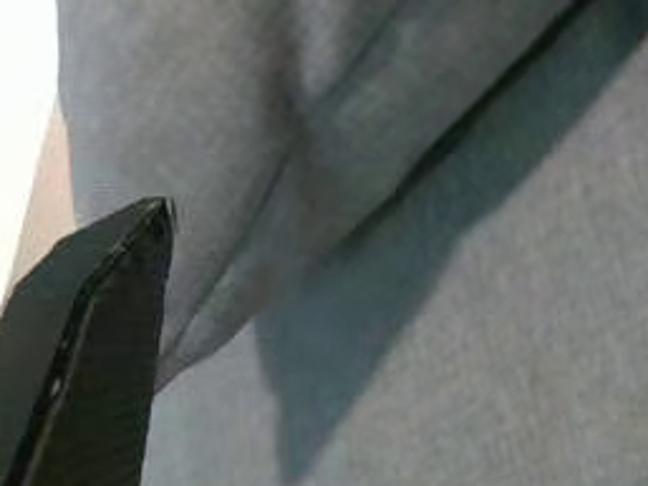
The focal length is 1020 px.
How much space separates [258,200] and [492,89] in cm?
7.5

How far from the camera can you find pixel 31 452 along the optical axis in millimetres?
77

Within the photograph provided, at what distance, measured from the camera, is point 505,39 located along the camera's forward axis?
201mm

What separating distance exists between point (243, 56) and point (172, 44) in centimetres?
1.4

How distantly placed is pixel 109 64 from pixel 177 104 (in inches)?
0.73

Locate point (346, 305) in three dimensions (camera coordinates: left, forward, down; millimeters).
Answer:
(-7, 292, 17)

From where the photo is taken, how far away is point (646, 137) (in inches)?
8.59

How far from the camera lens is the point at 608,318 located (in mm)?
221

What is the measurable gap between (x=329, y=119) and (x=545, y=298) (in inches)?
2.67

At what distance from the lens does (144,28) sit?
0.199 metres

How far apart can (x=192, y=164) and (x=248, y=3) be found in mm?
35

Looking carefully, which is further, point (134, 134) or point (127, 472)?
point (134, 134)

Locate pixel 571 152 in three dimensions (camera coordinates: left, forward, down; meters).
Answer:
(-0.057, 0.232, -0.021)

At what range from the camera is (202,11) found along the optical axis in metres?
0.191

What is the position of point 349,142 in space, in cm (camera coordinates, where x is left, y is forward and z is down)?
(-0.6, 21.3, -2.1)

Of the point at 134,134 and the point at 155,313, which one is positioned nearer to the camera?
the point at 155,313

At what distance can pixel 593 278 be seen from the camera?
0.738ft

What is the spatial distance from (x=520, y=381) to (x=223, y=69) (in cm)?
10.1

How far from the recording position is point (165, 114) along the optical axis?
202mm

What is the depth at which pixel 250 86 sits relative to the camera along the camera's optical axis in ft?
0.643
